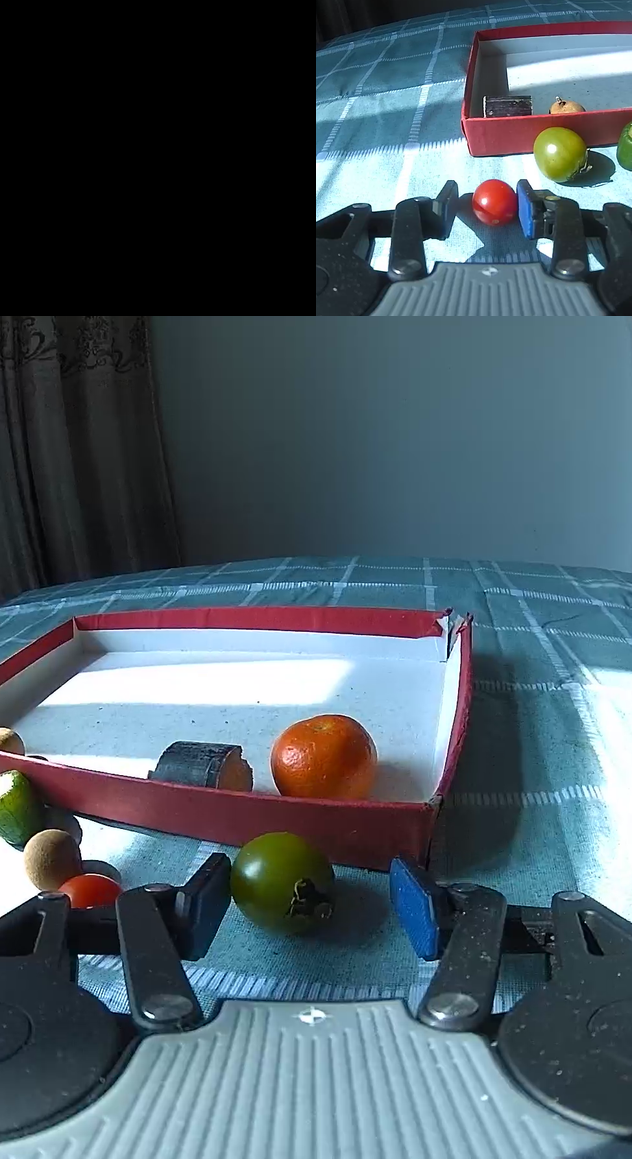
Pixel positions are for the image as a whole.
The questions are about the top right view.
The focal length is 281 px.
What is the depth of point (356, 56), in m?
0.430
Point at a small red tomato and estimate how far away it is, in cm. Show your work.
Location: (494, 202)
Edges: (494, 179), (494, 226)
Apparent size = 226 - 179 = 47 px
True size: about 2.5 cm
Depth = focal length * true size / apparent size = 281 * 2.5 / 47 = 14.9 cm
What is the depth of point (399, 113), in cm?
26.2
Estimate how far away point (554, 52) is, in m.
0.329
